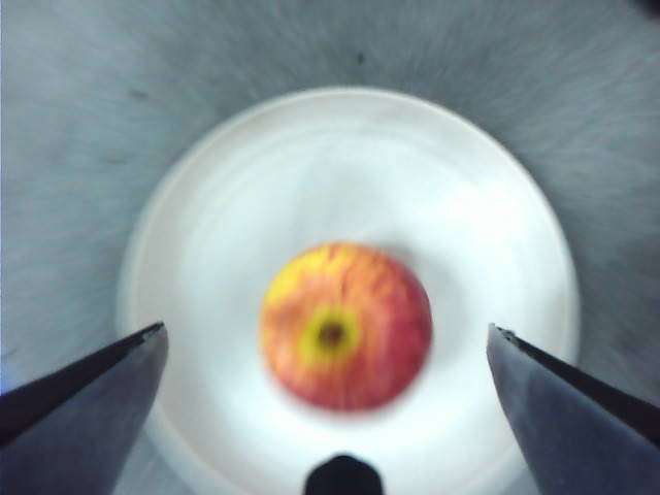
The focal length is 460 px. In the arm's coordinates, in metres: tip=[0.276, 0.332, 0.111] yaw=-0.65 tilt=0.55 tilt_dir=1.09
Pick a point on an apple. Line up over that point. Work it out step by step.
Apple: at (345, 325)
Going straight down, the gripper lands at: (346, 333)
Error right in the image ≈ 0.000 m
Error up in the image ≈ 0.002 m
Image right, in the arm's axes = (cos(yaw), sin(yaw)) = (cos(-0.65), sin(-0.65)) = (0.796, -0.605)
Image up, in the arm's axes = (-sin(yaw), cos(yaw)) = (0.605, 0.796)
Move = error right × image right + error up × image up = 0.000 × (0.796, -0.605) + 0.002 × (0.605, 0.796) = (0.001, 0.002) m
Target = tip + move = (0.276, 0.332) + (0.001, 0.002) = (0.277, 0.334) m
Length of the move = √(0.001² + 0.002²) = 0.002 m
Lined up before the move (within 0.02 m)? 0.002 < 0.02, so yes
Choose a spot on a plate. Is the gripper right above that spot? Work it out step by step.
Plate: at (443, 186)
Going straight down, the gripper lands at: (346, 333)
Error right in the image ≈ 0.043 m
Error up in the image ≈ 0.069 m
Image right, in the arm's axes = (cos(yaw), sin(yaw)) = (cos(-0.65), sin(-0.65)) = (0.796, -0.605)
Image up, in the arm's axes = (-sin(yaw), cos(yaw)) = (0.605, 0.796)
Move = error right × image right + error up × image up = 0.043 × (0.796, -0.605) + 0.069 × (0.605, 0.796) = (0.076, 0.029) m
Target = tip + move = (0.276, 0.332) + (0.076, 0.029) = (0.352, 0.361) m
Length of the move = √(0.076² + 0.029²) = 0.081 m
Lined up (within 0.02 m)? 0.081 ≥ 0.02, so no
